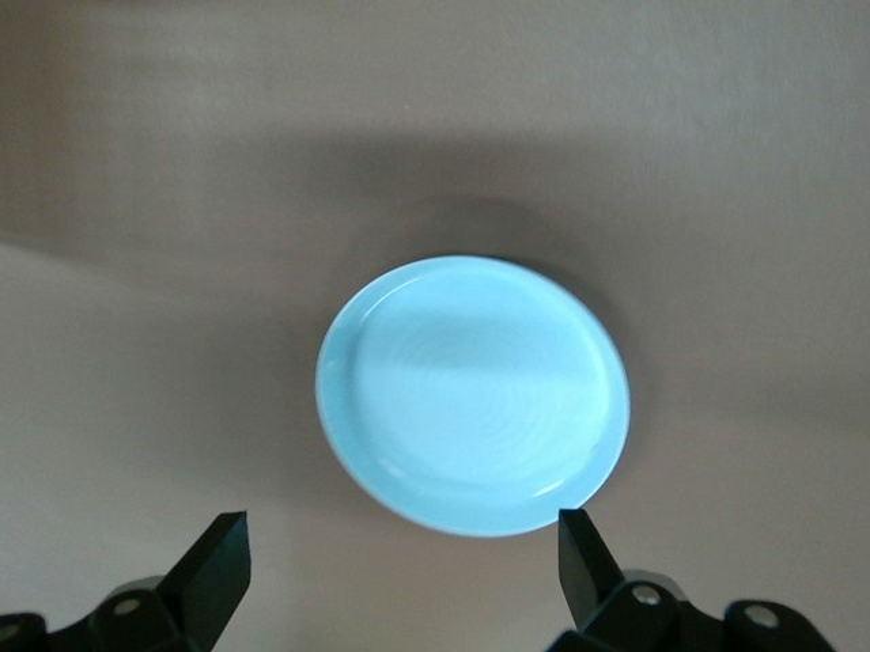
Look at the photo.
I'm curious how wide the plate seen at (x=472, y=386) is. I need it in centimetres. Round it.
about 19 centimetres
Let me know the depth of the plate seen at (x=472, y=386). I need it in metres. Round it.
about 0.32 metres
